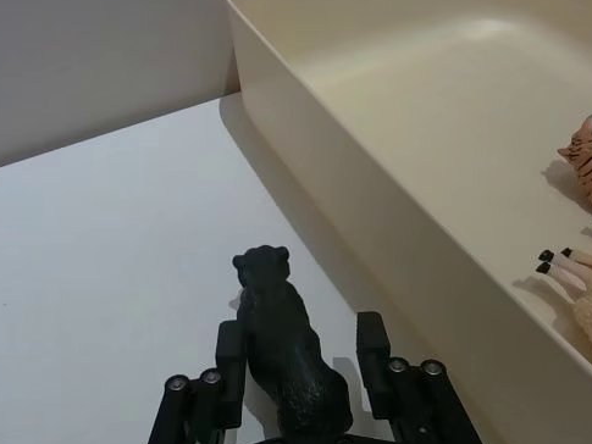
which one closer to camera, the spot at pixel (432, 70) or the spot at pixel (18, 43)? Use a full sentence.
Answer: Checking the spot at pixel (432, 70) against the spot at pixel (18, 43), the one with less depth is the spot at pixel (18, 43).
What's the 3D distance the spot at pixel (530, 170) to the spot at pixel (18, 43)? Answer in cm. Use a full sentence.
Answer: Measured in 3D, the distance from the spot at pixel (530, 170) to the spot at pixel (18, 43) is 27.0 centimetres.
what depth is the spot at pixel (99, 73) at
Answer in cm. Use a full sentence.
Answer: The estimated depth of the spot at pixel (99, 73) from the camera is 26.1 centimetres.
